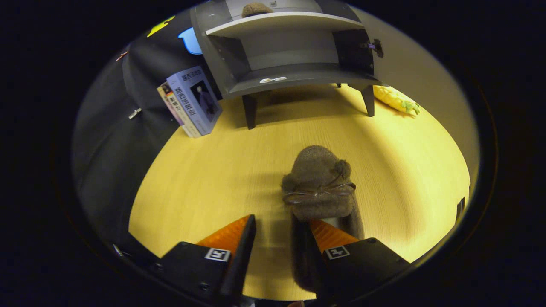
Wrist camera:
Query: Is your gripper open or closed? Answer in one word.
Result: Open
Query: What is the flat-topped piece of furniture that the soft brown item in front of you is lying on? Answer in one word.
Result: Table
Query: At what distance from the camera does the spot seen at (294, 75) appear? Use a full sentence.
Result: The z-distance from the camera to the spot seen at (294, 75) is 10.4 inches.
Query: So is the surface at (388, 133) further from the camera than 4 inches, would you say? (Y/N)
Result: Y
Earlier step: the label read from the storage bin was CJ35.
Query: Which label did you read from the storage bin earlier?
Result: It was CJ35.
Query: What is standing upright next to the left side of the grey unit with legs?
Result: Some books or book-like boxes with printed covers are standing next to it.
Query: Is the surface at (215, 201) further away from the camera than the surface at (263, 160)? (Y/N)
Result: N
